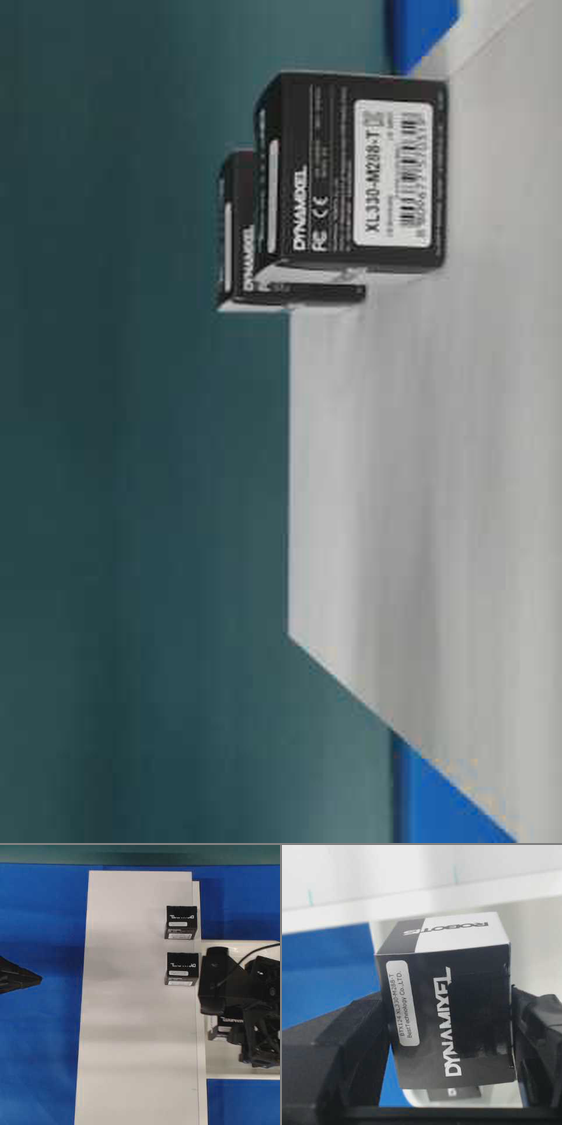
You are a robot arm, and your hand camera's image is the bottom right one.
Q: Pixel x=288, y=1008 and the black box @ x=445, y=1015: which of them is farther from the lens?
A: Pixel x=288, y=1008
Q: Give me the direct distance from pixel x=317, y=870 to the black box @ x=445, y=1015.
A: 7.1 inches
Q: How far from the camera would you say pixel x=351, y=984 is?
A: 14.7 inches
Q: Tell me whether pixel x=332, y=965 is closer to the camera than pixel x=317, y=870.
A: No
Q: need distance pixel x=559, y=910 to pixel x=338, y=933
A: 7.8 inches
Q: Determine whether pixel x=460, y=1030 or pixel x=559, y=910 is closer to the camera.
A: Pixel x=460, y=1030
